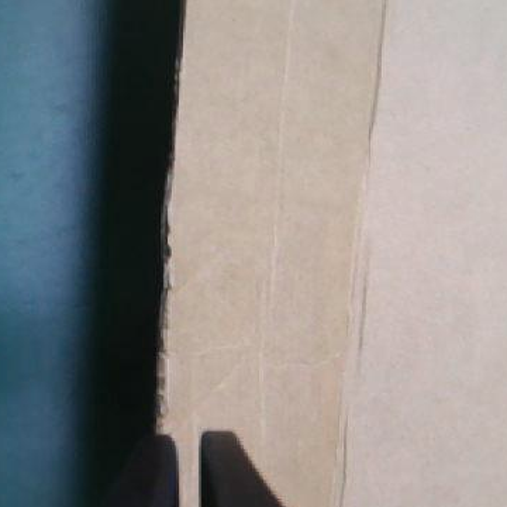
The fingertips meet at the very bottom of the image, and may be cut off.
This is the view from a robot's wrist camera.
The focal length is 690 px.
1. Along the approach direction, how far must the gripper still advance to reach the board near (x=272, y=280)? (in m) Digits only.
0.117
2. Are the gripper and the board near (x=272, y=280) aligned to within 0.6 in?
No
